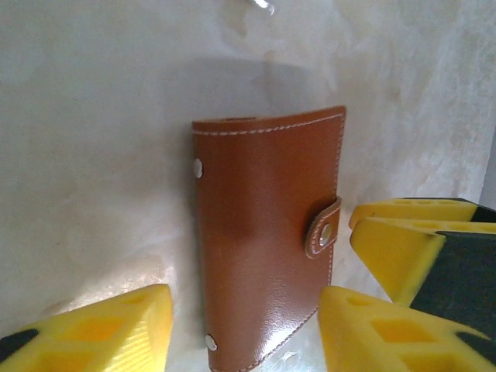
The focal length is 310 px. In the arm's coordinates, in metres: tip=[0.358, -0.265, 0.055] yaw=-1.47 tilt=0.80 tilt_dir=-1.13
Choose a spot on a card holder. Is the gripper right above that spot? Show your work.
Card holder: pixel (263, 225)
Where the gripper would land: (179, 260)
Error right in the image ~ 0.020 m
Error up in the image ~ 0.016 m
Image right, in the arm's axes = (cos(yaw), sin(yaw)) = (cos(-1.47), sin(-1.47)) = (0.101, -0.995)
Image up, in the arm's axes = (-sin(yaw), cos(yaw)) = (0.995, 0.101)
Move = error right * image right + error up * image up = 0.020 * (0.101, -0.995) + 0.016 * (0.995, 0.101) = (0.018, -0.018) m
Target = tip + move = (0.358, -0.265) + (0.018, -0.018) = (0.376, -0.283) m
Length of the move = sqrt(0.018**2 + (-0.018)**2) = 0.025 m
Lined up (within 0.02 m)? 0.025 >= 0.02, so no
